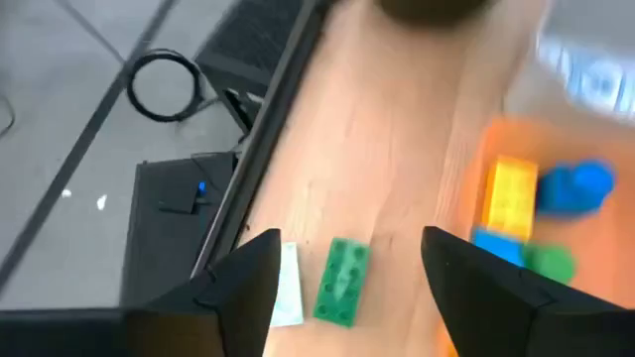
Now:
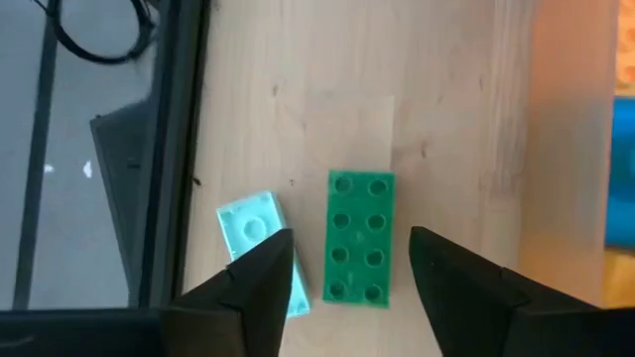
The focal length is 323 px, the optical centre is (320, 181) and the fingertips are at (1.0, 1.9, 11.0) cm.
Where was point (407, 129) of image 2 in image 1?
[383, 226]
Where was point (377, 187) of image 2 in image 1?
[359, 252]
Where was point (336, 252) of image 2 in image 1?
[327, 286]
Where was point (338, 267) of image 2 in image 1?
[326, 295]
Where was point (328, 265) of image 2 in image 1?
[320, 293]
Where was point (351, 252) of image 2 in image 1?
[336, 287]
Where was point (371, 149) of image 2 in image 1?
[360, 232]
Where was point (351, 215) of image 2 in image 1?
[341, 265]
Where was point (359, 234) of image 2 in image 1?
[343, 277]
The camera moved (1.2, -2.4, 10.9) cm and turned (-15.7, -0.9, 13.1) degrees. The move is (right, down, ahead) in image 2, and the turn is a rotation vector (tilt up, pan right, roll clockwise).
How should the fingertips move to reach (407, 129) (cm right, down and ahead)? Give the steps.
In image 1: (383, 226)
Lens distortion: small
With the camera's turn undone = (383, 226) rotated by (15.7, 0.9, -13.1) degrees = (387, 121)
Shift in x = 387 - 407 = -20 px
Pixels from centre = 387 - 320 = 67 px
Depth = (focal length * move right - pixels from centre * move ahead) / shift = (323 * 1.2 - 67 * 10.9) / (-20) = (387.6 - 730.3) / (-20) = -342.7 / (-20) = 17.1 cm
Right of the camera = (x - centre x) * depth / focal length = (407 - 320) * 17.1 / 323 = 4.6 cm
Down from the camera = (y - centre y) * depth / focal length = (129 - 181) * 17.1 / 323 = -2.8 cm
From the fingertips = (right, down, depth) - fingertips = (4.6, -2.8, 17.1) - (1.0, 1.9, 11.0) = (3.6, -4.7, 6.1) cm
Between the fingers? no
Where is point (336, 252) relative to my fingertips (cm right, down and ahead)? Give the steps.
In image 1: (327, 286)
Lens distortion: small
With the camera's turn undone = (327, 286) rotated by (15.7, 0.9, -13.1) degrees = (344, 190)
Shift in y = 190 - 252 = -62 px
Pixels from centre = 190 - 181 = 9 px
Depth = (focal length * move down - pixels from centre * move ahead) / shift = (323 * (-2.4) - 9 * 10.9) / (-62) = (-775.2 - 98.1) / (-62) = -873.3 / (-62) = 14.1 cm
Right of the camera = (x - centre x) * depth / focal length = (336 - 320) * 14.1 / 323 = 0.7 cm
Down from the camera = (y - centre y) * depth / focal length = (252 - 181) * 14.1 / 323 = 3.1 cm
From the fingertips = (right, down, depth) - fingertips = (0.7, 3.1, 14.1) - (1.0, 1.9, 11.0) = (-0.3, 1.2, 3.1) cm
Between the fingers? no
